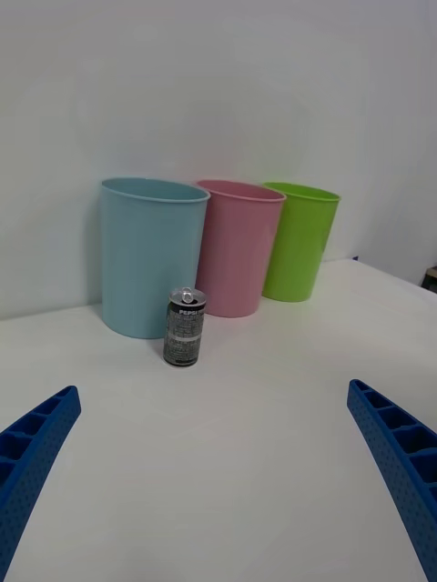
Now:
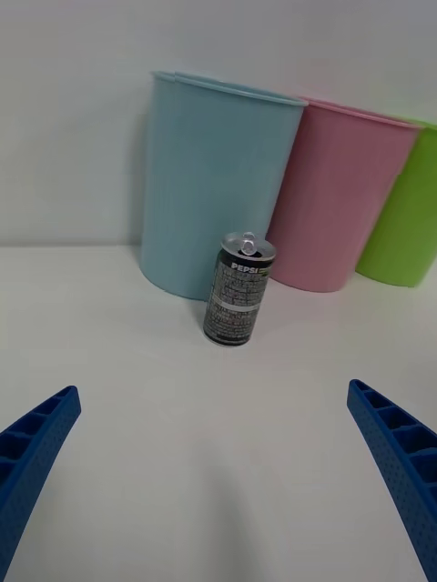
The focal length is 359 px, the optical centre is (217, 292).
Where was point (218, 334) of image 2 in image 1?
[176, 360]
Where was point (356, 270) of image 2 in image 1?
[262, 295]
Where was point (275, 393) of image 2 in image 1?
[222, 391]
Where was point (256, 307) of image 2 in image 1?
[199, 336]
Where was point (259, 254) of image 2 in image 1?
[195, 300]
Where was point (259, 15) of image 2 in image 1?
[165, 133]
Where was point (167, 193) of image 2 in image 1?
[121, 266]
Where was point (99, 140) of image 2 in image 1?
[58, 231]
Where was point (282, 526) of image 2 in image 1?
[241, 461]
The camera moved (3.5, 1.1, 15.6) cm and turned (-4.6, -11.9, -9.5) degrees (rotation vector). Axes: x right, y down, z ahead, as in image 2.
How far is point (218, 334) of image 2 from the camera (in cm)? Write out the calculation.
Same point in image 1: (176, 360)
Lens distortion: small
With the camera's turn undone = (176, 360) rotated by (4.6, 11.9, 9.5) degrees = (242, 329)
Parallax in x = 242 - 218 = 24 px
Pixels from centre = 242 - 217 = 25 px
Depth = (focal length * move right - pixels from centre * move ahead) / parallax = (359 * 3.5 - 25 * 15.6) / 24 = (1256.5 - 390) / 24 = 866.5 / 24 = 36.1 cm
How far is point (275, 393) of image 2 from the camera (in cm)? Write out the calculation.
Same point in image 1: (222, 391)
Lens distortion: small
With the camera's turn undone = (222, 391) rotated by (4.6, 11.9, 9.5) degrees = (282, 368)
Parallax in y = 368 - 393 = -25 px
Pixels from centre = 368 - 292 = 76 px
Depth = (focal length * move down - pixels from centre * move ahead) / parallax = (359 * 1.1 - 76 * 15.6) / (-25) = (394.9 - 1185.6) / (-25) = -790.7 / (-25) = 31.6 cm
